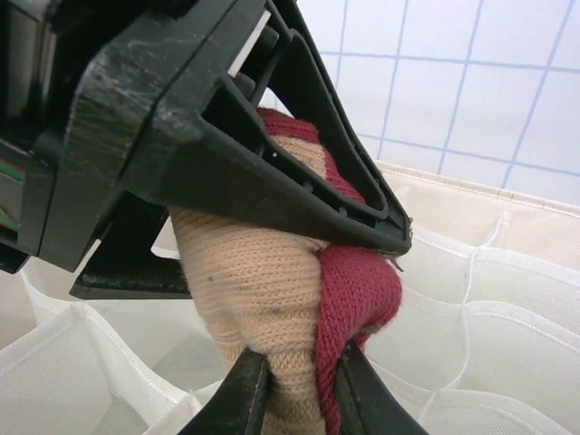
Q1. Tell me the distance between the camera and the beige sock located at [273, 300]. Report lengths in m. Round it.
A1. The distance between the lens and the beige sock located at [273, 300] is 0.08 meters.

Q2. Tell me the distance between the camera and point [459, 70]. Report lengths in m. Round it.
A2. The distance between the lens and point [459, 70] is 0.32 meters.

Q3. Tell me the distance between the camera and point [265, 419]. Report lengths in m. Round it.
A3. The distance between the lens and point [265, 419] is 0.08 meters.

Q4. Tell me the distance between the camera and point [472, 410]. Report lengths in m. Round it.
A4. The distance between the lens and point [472, 410] is 0.13 meters.

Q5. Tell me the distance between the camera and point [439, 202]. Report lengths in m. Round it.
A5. The distance between the lens and point [439, 202] is 0.29 meters.

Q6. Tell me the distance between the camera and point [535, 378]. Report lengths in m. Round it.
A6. The distance between the lens and point [535, 378] is 0.19 meters.

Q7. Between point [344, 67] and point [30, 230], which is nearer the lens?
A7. Of point [30, 230] and point [344, 67], the shallower in depth is point [30, 230].

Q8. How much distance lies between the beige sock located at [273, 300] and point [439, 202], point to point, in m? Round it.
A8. The real-world distance between the beige sock located at [273, 300] and point [439, 202] is approximately 0.25 meters.

